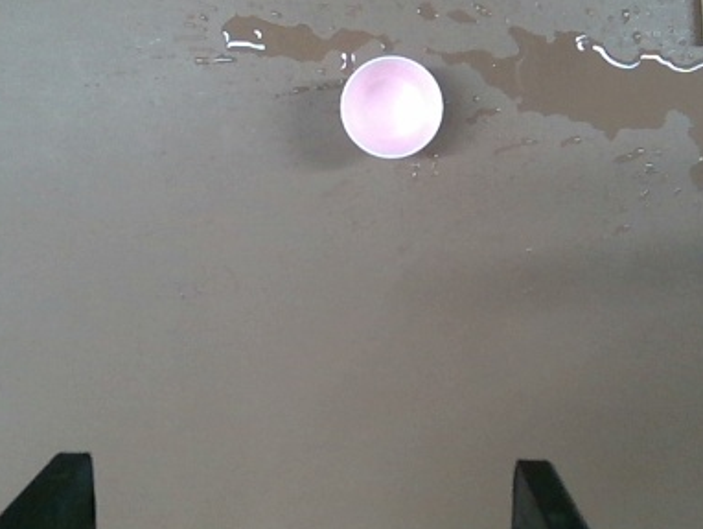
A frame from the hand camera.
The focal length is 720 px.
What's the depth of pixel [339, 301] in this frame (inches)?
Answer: 25.7 inches
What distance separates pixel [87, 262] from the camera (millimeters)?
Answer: 644 millimeters
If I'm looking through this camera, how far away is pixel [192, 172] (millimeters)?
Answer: 627 millimeters
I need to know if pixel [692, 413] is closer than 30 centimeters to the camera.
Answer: no
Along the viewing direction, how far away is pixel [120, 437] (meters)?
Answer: 0.680 meters
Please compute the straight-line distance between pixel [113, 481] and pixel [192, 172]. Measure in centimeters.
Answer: 30.8 centimeters
